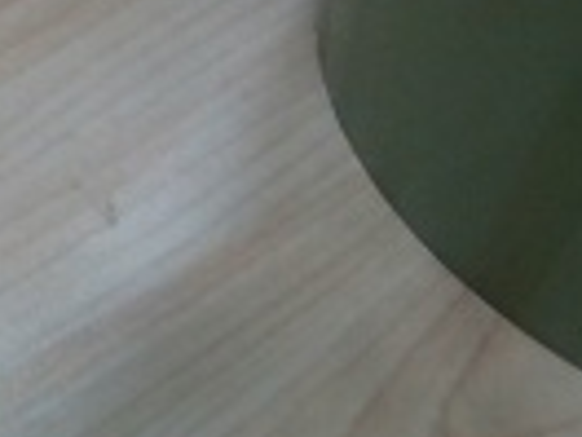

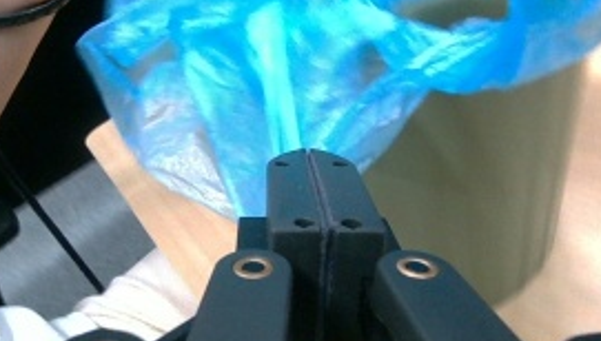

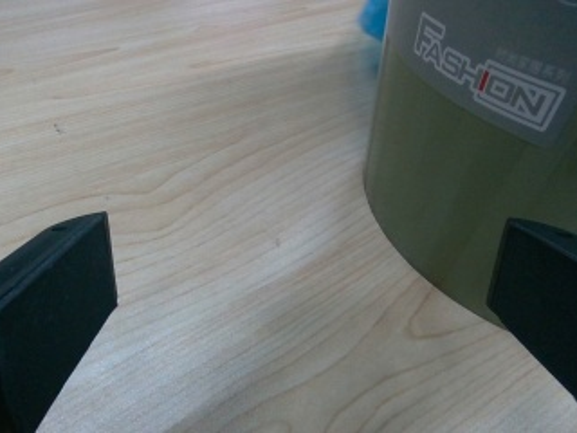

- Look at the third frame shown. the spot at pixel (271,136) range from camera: 21.9 centimetres
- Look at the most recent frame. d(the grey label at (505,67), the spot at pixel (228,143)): 14.2 centimetres
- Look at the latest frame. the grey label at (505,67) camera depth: 9.8 centimetres
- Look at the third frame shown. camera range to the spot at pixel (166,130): 21.6 centimetres
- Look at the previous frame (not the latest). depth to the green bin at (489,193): 21.7 centimetres
